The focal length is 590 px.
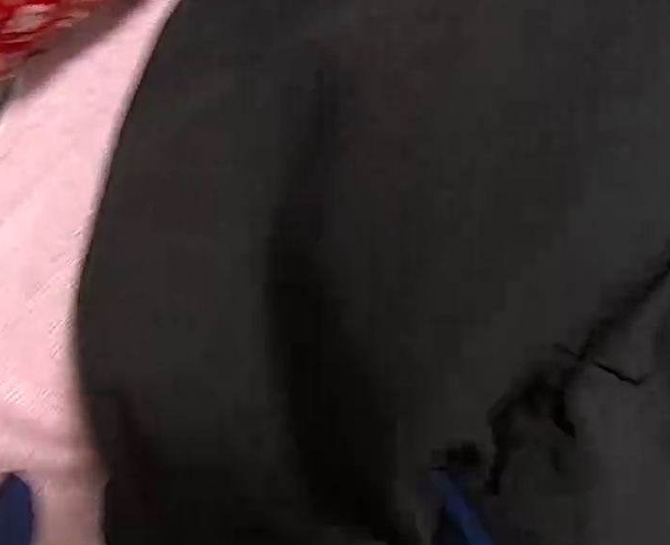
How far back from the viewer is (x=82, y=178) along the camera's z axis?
198mm

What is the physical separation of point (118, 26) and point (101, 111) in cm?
4.4

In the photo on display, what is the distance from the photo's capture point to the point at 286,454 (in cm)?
12.6

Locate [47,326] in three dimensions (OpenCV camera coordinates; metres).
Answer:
(-0.096, 0.017, 0.179)

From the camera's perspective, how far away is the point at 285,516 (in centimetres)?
12.1

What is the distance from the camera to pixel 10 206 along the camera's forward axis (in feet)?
0.626

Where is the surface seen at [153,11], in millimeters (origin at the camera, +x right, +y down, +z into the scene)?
(-73, -114, 225)

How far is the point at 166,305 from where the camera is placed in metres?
0.150

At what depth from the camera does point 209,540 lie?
0.410 feet

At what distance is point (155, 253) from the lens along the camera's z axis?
0.510ft

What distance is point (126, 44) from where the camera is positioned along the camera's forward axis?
0.219m

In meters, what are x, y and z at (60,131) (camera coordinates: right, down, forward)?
(-0.103, -0.056, 0.203)

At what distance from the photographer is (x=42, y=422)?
6.60 inches
